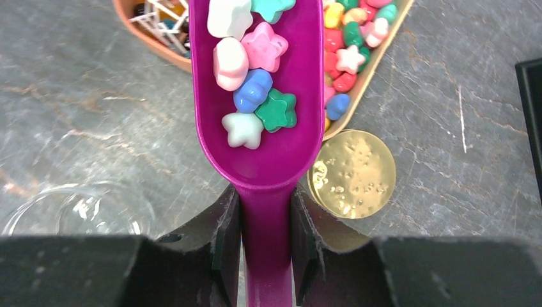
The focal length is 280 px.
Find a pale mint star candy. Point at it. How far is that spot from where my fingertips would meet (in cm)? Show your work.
Where the fingertips would meet: pixel (266, 185), depth ~ 15.0 cm
Pale mint star candy: pixel (243, 126), depth ~ 14.3 cm
Ahead = object depth - fingertip depth = 14.3 - 15.0 = -0.7 cm
Right of the fingertips ~ -1.2 cm
Down from the fingertips ~ -3.1 cm
Total distance = sqrt(ahead**2 + right**2 + down**2) = sqrt((-0.7)**2 + (-1.2)**2 + (-3.1)**2) = 3.4 cm
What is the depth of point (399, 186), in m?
0.273
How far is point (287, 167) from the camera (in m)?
0.131
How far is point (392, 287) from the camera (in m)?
0.032
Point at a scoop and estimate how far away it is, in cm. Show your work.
Location: (264, 171)
Opposite edges: (204, 153), (317, 152)
Size in pixels = sqrt((317 - 204)**2 + (153 - 152)**2) = 113 px
Actual size ~ 5.2 cm
Depth = focal length * actual size / size in pixels = 280 * 5.2 / 113 = 12.9 cm
